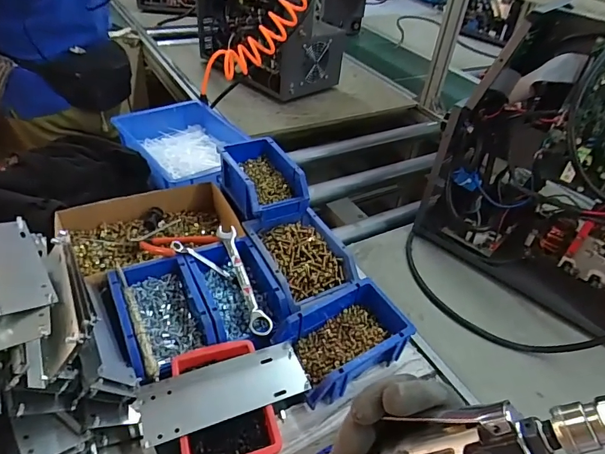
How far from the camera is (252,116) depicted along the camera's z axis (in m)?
1.20

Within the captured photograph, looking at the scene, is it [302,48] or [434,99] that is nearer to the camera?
[302,48]

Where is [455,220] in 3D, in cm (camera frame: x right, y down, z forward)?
(28.6, -1.1, 78.5)

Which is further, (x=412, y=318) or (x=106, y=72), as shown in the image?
(x=106, y=72)

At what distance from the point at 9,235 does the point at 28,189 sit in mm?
223

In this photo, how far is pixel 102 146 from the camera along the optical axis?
0.80 meters

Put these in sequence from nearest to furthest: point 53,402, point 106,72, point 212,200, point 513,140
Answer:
1. point 53,402
2. point 513,140
3. point 212,200
4. point 106,72

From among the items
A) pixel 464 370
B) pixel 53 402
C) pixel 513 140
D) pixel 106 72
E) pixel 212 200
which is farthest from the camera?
pixel 106 72

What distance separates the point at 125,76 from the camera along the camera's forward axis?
122.2cm

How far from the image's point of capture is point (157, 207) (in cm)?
75.3

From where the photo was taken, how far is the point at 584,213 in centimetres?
62.9

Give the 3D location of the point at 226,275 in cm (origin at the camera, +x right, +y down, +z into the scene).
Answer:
(-11.2, 7.2, 62.8)

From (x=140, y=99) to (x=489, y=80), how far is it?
1.46 m

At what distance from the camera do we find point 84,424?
0.43m

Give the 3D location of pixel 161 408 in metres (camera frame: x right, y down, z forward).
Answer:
(-0.150, 0.194, 0.455)

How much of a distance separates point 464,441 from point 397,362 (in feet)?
1.19

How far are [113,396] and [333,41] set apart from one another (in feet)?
3.74

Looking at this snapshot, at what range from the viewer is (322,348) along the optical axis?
555mm

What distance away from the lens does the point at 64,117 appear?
1137mm

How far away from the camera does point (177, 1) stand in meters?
1.90

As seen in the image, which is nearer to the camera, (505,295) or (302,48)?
(505,295)

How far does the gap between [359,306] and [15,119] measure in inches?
39.97

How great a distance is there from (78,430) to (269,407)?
7.62 inches
